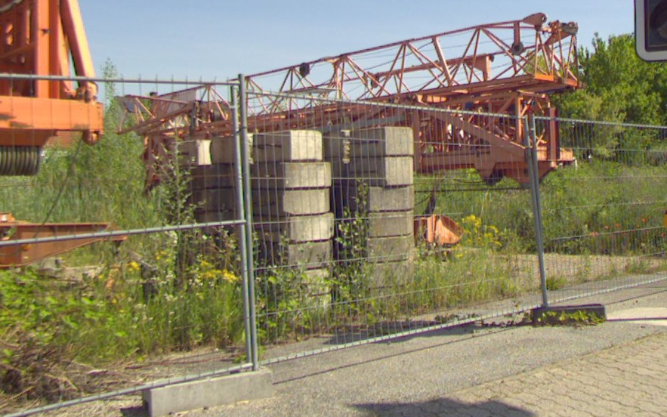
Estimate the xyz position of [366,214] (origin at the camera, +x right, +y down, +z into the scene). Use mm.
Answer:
(396, 56, 8596)

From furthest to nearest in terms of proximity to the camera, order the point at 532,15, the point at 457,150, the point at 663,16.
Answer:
the point at 457,150 > the point at 532,15 > the point at 663,16

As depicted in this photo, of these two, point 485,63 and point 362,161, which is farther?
point 485,63

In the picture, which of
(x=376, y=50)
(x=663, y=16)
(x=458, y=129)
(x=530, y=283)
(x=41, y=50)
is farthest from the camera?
(x=376, y=50)

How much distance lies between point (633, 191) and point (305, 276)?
10313 mm

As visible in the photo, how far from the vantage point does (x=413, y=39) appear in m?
13.6

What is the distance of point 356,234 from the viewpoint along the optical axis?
28.7 feet

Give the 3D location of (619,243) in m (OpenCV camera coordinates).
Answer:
(6.05, 0.72, 15.53)

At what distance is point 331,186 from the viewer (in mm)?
8733

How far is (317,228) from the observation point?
8258mm

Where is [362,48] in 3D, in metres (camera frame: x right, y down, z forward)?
(0.58, -3.02, 14.54)

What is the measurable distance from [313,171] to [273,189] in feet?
1.54

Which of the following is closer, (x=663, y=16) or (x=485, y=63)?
(x=663, y=16)

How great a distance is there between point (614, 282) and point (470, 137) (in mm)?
3297

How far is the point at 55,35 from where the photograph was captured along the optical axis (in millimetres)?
5393

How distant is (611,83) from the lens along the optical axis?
58618mm

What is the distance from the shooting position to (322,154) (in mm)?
8590

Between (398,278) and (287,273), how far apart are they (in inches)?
60.6

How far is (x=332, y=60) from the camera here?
15547 millimetres

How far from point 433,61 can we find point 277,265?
7376 mm

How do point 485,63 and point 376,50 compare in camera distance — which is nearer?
point 485,63

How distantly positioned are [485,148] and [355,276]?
4386 mm

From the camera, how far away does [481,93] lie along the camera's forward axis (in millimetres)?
11777
